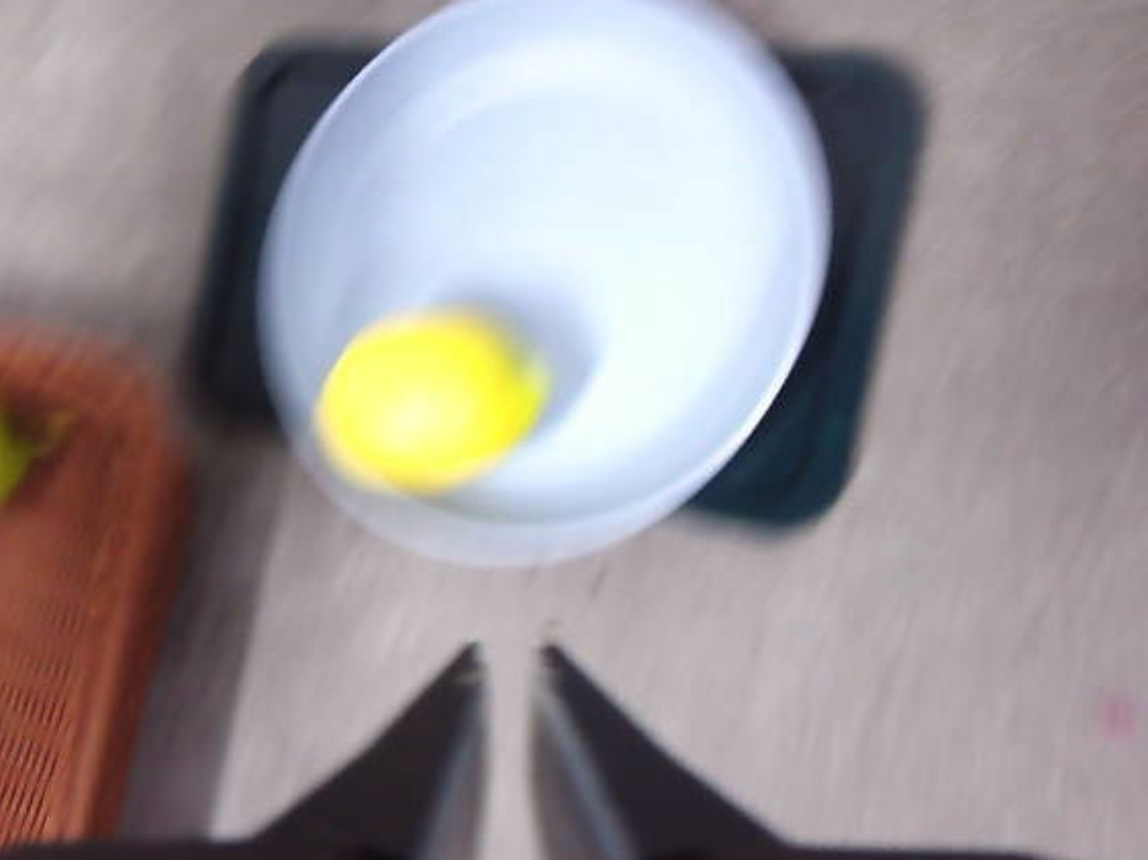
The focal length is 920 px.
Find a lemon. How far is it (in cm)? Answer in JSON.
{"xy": [427, 401], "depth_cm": 28.9}
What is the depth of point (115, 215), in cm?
42.1
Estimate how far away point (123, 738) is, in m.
0.36
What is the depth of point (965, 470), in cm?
28.6
